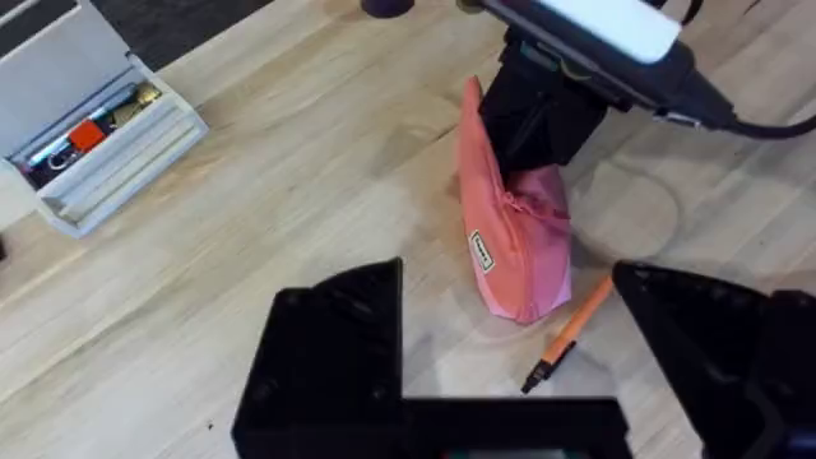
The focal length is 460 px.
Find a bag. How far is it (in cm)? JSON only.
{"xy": [517, 217], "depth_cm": 36.8}
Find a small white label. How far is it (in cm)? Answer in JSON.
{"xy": [477, 242], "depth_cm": 40.8}
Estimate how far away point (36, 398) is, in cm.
43.5
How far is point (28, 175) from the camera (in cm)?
49.8
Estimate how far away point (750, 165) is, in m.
0.465
